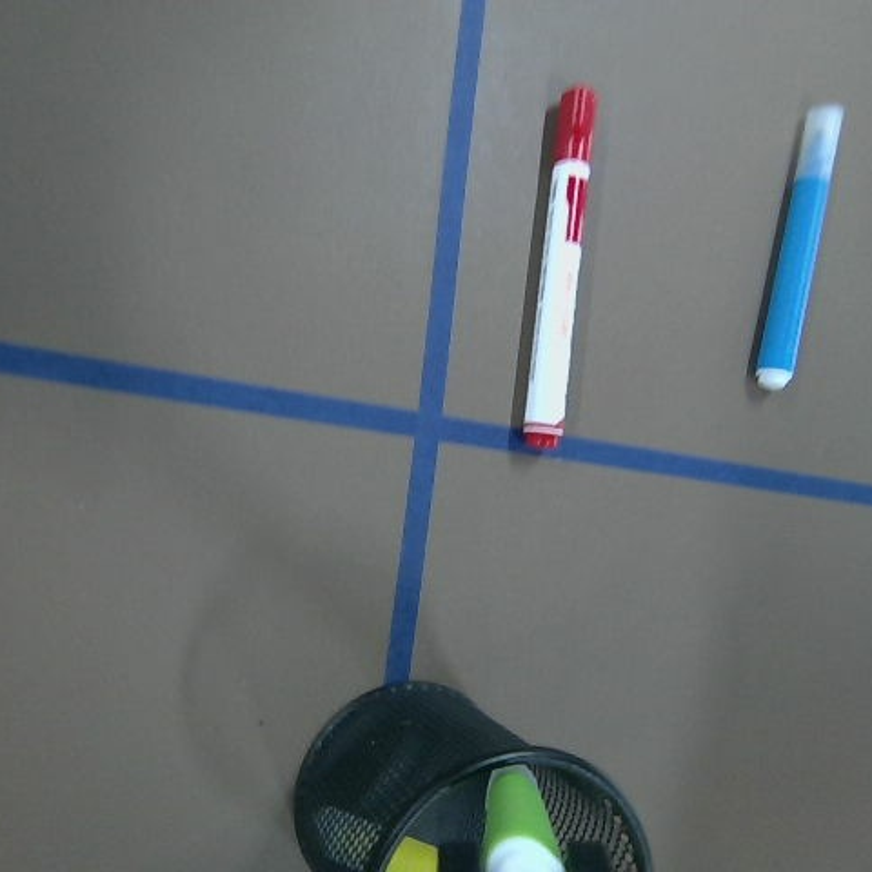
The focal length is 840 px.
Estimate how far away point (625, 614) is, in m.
0.352
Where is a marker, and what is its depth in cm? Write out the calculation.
Pixel: (822, 126)
Edges: (771, 389), (828, 103)
Apparent span = √((828 − 771)² + (389 − 103)²) = 292 px
True span ≈ 14.0 cm
Depth = focal length × true span ÷ apparent span = 840 × 14.0 ÷ 292 = 40.3 cm
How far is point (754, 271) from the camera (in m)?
0.383
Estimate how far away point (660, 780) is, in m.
0.356
